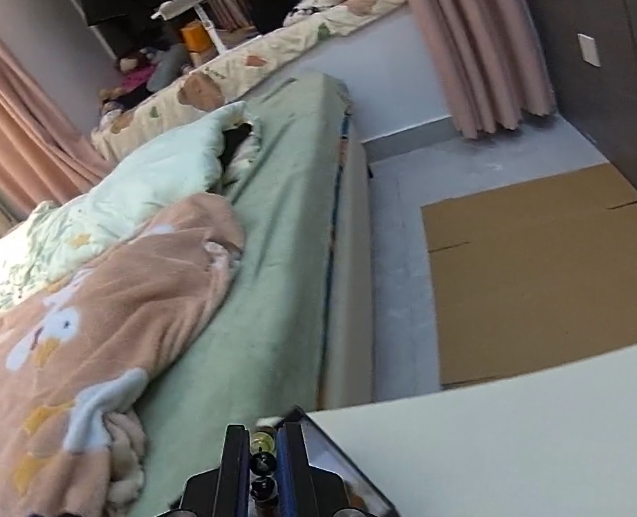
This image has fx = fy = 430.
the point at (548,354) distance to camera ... 75.4 cm
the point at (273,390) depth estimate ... 40.9 cm
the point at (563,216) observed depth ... 103.4 cm
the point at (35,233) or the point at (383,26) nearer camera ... the point at (35,233)
